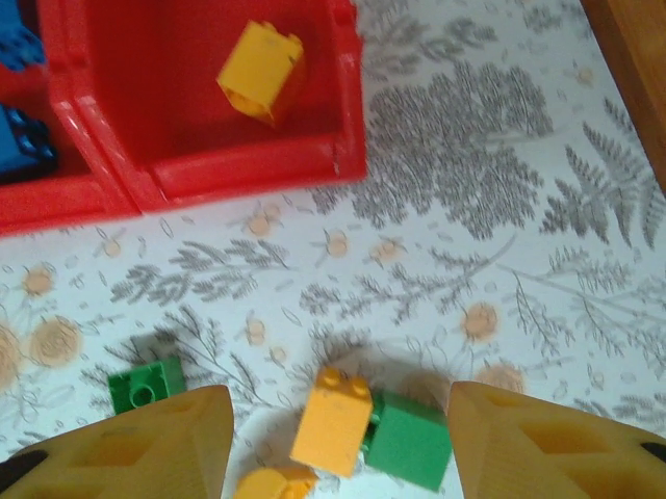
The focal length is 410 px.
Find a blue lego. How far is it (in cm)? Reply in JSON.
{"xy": [22, 49], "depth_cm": 23.3}
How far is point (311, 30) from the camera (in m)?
0.24
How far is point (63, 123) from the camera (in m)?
0.17
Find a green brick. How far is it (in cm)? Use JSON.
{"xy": [408, 441], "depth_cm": 19.8}
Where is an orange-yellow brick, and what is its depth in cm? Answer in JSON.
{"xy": [336, 416], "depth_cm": 20.0}
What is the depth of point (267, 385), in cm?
23.3
